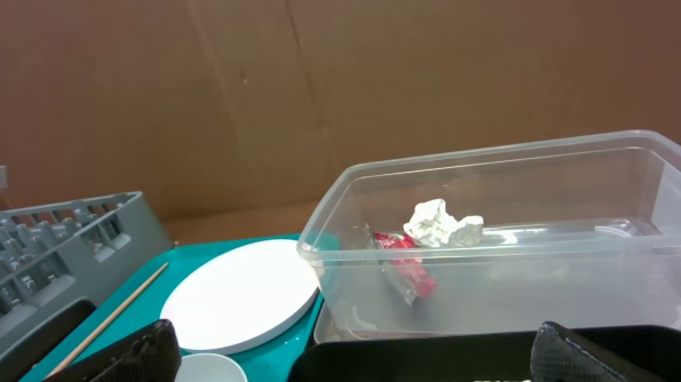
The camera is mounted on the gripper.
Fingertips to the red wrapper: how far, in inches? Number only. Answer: 7.5
